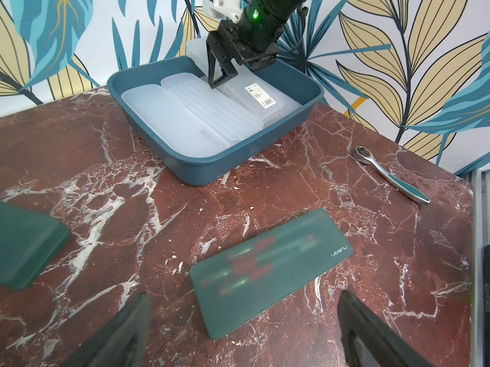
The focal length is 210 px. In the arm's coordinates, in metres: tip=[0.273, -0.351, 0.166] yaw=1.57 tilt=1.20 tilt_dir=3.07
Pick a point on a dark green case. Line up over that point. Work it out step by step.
Dark green case: pixel (5, 240)
Spot straight below the gripper: (220, 337)
Offset right in the picture ≈ -0.228 m
Offset up in the picture ≈ 0.074 m
Picture right, in the arm's axes = (cos(yaw), sin(yaw)) = (cos(1.57), sin(1.57)) = (0.001, 1.000)
Picture up, in the arm's axes = (-sin(yaw), cos(yaw)) = (-1.000, 0.001)
Move = offset right · picture right + offset up · picture up = -0.228 · (0.001, 1.000) + 0.074 · (-1.000, 0.001) = (-0.074, -0.228) m
Goal = tip + move = (0.273, -0.351) + (-0.074, -0.228) = (0.199, -0.579) m
Distance to move = √((-0.074)² + (-0.228)²) = 0.240 m
Lined up before the move (within 0.02 m)? 0.240 ≥ 0.02, so no
